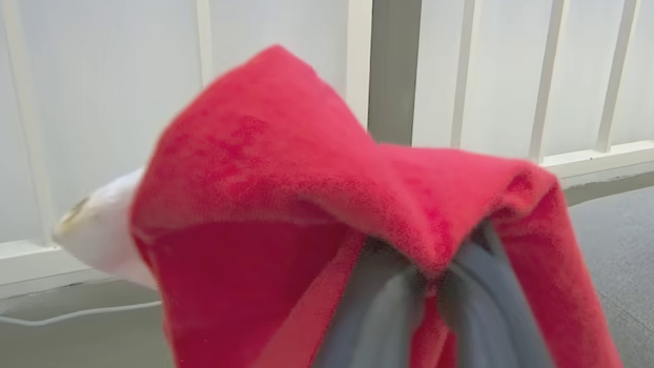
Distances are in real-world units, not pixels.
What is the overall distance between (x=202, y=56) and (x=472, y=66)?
40.7cm

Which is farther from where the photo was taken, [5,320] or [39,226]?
[5,320]

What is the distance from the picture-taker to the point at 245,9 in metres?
0.87

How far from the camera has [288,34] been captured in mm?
908

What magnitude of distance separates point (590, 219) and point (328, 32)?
57.5 cm

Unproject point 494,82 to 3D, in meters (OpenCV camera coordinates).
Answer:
(0.360, -0.218, 1.059)

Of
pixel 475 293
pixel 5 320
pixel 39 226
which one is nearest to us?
pixel 475 293

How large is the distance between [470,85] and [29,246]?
0.64m

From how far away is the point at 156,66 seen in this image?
0.86 metres

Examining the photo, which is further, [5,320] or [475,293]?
[5,320]

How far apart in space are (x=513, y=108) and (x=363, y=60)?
533 millimetres

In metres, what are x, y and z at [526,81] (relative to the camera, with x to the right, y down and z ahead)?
(0.437, -0.225, 1.072)

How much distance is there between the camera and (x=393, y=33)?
919 millimetres

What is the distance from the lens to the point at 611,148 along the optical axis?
3.328ft

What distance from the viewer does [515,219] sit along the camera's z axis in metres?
0.09

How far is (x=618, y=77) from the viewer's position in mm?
923

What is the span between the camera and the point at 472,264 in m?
0.07

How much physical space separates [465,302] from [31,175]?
67.1 cm

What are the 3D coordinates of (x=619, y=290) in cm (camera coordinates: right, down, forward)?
(28.4, 10.6, 47.0)

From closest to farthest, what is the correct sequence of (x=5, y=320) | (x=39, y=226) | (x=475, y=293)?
(x=475, y=293) < (x=39, y=226) < (x=5, y=320)

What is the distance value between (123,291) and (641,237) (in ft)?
2.53

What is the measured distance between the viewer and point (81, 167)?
89.1cm
